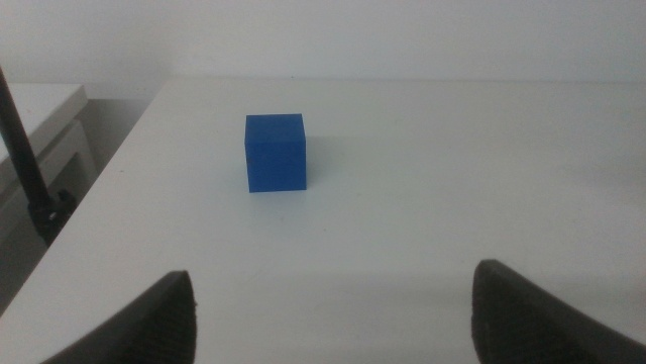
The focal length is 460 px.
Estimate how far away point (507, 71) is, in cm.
61.7
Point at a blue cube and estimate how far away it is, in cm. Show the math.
Location: (275, 132)
Edge pixels: (273, 114), (277, 190)
Apparent size = sqrt((277 - 273)^2 + (190 - 114)^2) = 76 px
Physical size ≈ 6.8 cm
Distance = focal length * physical size / apparent size = 460 * 6.8 / 76 = 41.2 cm
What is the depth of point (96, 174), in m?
0.66
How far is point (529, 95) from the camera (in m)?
0.58
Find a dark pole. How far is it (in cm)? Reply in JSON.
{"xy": [50, 211], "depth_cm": 45.0}
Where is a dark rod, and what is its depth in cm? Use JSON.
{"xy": [14, 135], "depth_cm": 41.5}
